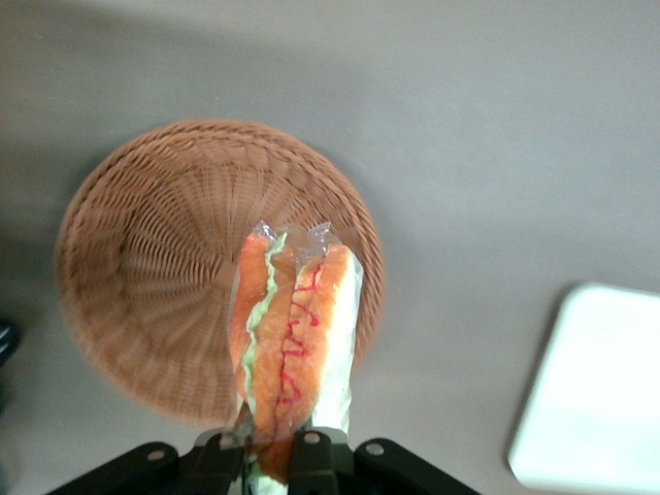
**So how far away from us is the sandwich @ (292, 345) in this picture in mm? Just the number.**
132

**In the actual world, the point at (316, 176) is how far from the point at (171, 477) in mm? Just the number.**
268

**How distant is the point at (298, 98) from the sandwich @ (292, 345) in mm? Just the number.**
301

**Using depth, how far is the basket @ (166, 274) from the point at (136, 255) in mm? Just the number.**
33

